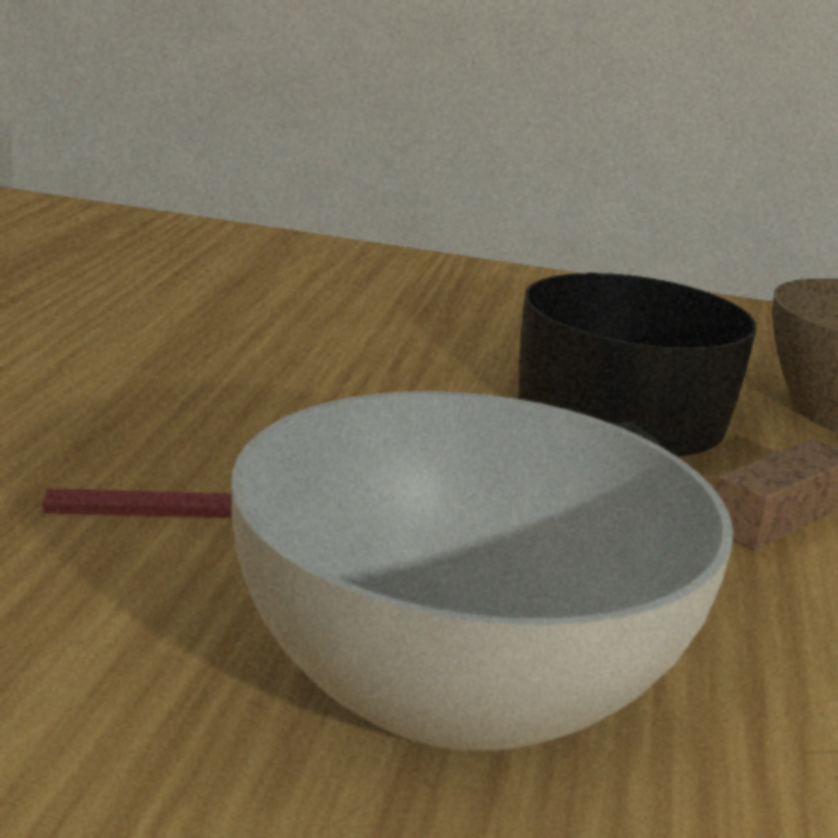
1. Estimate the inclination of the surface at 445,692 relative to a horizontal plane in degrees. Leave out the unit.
71
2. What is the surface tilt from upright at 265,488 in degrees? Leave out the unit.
10
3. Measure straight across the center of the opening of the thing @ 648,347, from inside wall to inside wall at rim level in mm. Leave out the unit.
100
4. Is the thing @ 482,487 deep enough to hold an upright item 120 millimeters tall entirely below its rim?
no
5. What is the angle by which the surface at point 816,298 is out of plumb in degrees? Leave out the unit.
12
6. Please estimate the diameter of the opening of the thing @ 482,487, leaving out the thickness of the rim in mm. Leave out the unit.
129
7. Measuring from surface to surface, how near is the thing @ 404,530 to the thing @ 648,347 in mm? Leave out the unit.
121
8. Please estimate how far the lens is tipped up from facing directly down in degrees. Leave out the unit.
67
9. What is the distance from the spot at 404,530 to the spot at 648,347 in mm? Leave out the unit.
159
